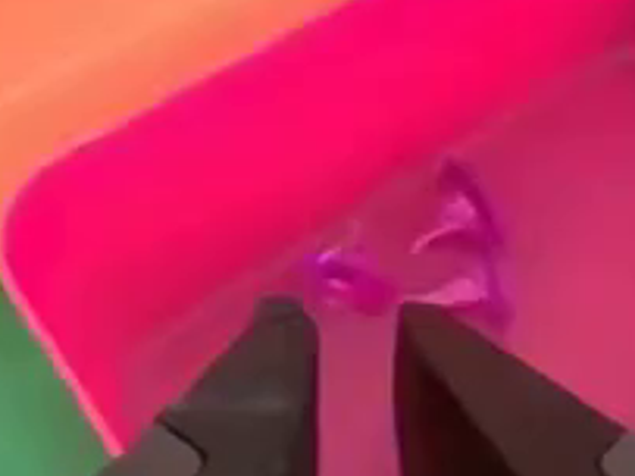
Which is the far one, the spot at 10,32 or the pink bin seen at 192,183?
the spot at 10,32

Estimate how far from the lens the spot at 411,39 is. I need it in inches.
approx. 8.6 in

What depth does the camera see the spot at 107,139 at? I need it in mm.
approx. 181 mm

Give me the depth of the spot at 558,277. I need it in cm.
approx. 24.1 cm

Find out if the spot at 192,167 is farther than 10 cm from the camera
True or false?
true

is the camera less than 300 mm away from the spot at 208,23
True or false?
true

